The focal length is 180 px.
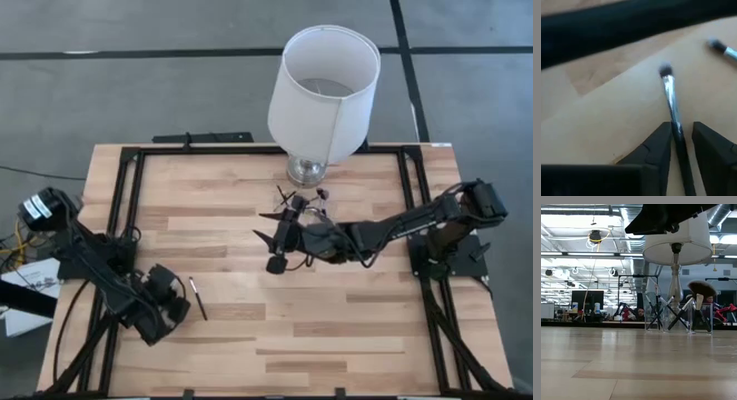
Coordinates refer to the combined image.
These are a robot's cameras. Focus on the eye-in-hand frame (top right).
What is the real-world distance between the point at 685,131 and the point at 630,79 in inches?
1.76

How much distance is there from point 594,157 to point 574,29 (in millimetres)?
77

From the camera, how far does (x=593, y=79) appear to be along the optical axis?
11.1 centimetres

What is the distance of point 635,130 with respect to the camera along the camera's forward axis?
0.106 meters

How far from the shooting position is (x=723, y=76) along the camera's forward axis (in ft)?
0.329

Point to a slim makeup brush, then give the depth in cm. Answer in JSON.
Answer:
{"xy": [673, 117], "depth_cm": 10.1}

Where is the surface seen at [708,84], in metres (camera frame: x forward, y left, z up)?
(0.101, -0.042, 0.008)

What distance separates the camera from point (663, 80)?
0.341 feet

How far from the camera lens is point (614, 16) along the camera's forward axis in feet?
0.359

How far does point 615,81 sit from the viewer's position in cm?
10.9

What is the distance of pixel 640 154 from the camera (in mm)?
66

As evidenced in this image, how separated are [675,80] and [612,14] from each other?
0.055 m

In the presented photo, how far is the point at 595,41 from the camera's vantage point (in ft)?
0.361

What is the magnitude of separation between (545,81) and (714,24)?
0.108m

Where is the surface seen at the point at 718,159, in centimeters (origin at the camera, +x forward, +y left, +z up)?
(6.3, -3.1, -2.4)
